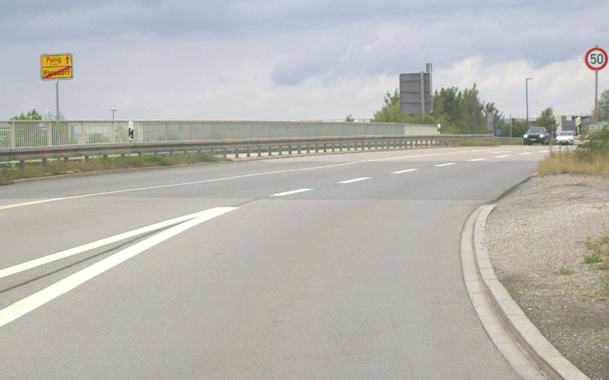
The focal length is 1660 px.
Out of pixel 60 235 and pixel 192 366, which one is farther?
pixel 60 235

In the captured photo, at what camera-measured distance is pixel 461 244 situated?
20.8 metres

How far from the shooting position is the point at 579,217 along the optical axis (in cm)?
2343

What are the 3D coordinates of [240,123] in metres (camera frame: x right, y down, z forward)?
(-2.49, -2.56, 64.22)

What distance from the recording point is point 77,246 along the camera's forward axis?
67.7 ft

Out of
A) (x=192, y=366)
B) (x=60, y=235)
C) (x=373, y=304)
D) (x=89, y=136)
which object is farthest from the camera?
(x=89, y=136)

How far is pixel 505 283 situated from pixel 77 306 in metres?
4.20

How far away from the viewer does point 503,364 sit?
11.1 meters

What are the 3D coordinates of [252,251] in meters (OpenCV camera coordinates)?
(-0.62, 0.73, 19.66)

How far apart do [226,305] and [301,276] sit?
102 inches

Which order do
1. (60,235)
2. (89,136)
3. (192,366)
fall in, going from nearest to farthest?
(192,366) → (60,235) → (89,136)

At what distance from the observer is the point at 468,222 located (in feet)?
79.4

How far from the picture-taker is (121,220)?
25254 millimetres

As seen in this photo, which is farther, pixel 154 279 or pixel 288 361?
pixel 154 279

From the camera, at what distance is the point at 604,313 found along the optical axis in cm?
1311

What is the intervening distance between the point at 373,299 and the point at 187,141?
43.7 meters

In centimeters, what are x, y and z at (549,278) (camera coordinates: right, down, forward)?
(238, 85, 1625)

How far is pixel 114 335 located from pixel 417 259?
692 cm

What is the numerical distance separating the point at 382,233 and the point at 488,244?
2.14 m

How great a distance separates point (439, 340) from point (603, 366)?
78.2 inches

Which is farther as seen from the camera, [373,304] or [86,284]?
[86,284]

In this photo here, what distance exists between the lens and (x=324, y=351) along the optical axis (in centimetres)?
1165

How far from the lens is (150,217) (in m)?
25.5
